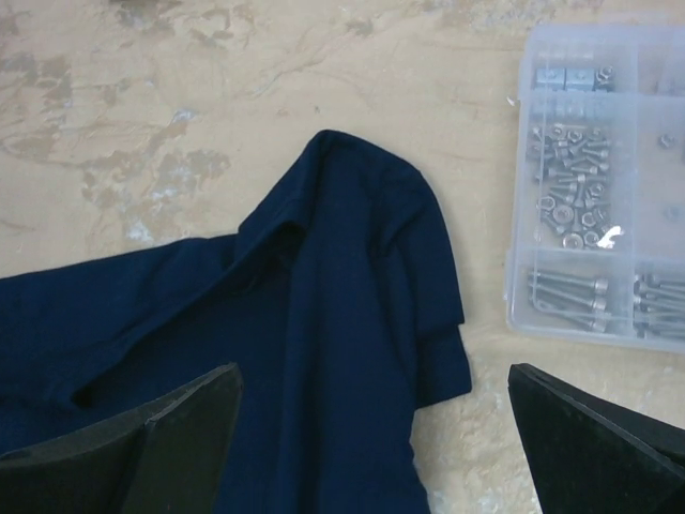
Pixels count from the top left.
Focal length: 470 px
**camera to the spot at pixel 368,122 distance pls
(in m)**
0.351 m

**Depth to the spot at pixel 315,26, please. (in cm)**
38.3 cm

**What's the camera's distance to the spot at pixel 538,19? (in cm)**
34.1 cm

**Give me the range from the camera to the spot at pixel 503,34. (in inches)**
13.6 in

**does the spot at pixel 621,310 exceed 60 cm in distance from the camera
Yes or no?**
no

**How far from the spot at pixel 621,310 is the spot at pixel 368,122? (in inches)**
8.5 in

